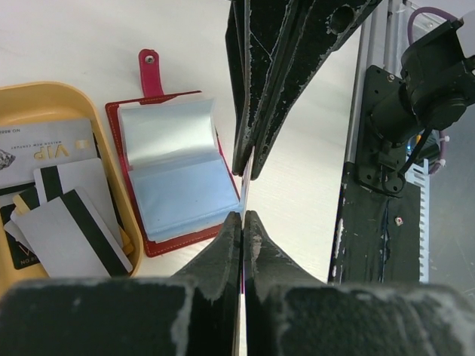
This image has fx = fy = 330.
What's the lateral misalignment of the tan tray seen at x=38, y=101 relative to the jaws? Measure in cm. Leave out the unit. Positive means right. -18.3
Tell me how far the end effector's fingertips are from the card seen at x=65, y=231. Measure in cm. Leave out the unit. 18.7
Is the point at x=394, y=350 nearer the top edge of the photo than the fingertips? no
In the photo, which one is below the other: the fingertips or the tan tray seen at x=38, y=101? the fingertips
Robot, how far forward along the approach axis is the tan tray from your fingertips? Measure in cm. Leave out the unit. 15.5
